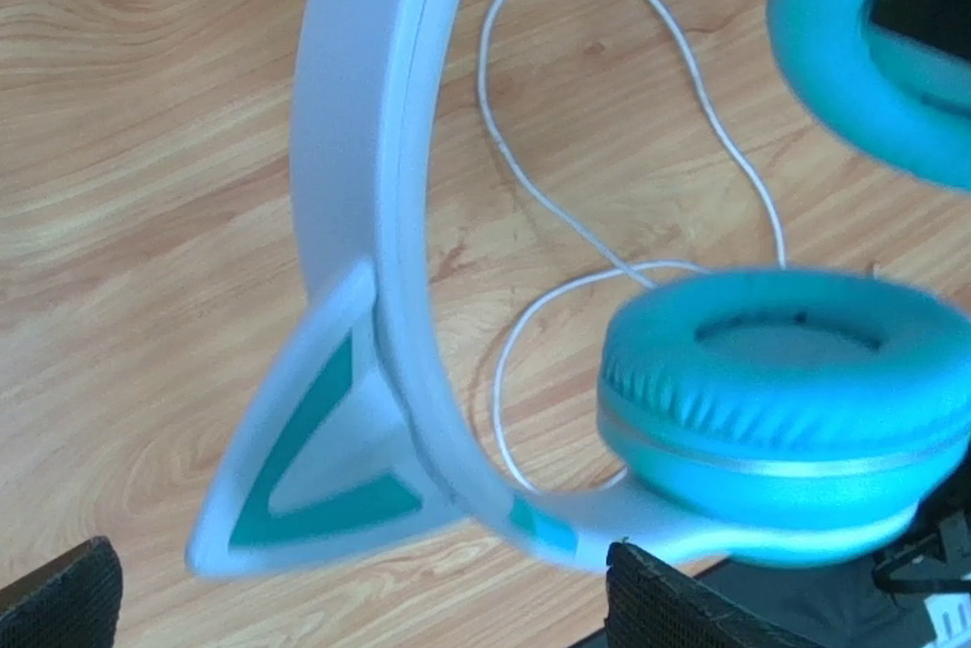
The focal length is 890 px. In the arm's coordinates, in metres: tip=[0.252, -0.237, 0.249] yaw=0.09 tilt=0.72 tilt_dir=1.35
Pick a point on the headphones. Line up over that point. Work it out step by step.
Headphones: pixel (789, 378)
Going straight down, the gripper lands at: (360, 556)
Error right in the image ≈ 0.094 m
Error up in the image ≈ 0.026 m
Image right, in the arm's axes = (cos(yaw), sin(yaw)) = (cos(0.09), sin(0.09)) = (0.996, 0.090)
Image up, in the arm's axes = (-sin(yaw), cos(yaw)) = (-0.090, 0.996)
Move = error right × image right + error up × image up = 0.094 × (0.996, 0.090) + 0.026 × (-0.090, 0.996) = (0.091, 0.034) m
Target = tip + move = (0.252, -0.237) + (0.091, 0.034) = (0.343, -0.203) m
Distance to move = √(0.091² + 0.034²) = 0.097 m
Already lined up (within 0.02 m)? 0.097 ≥ 0.02, so no
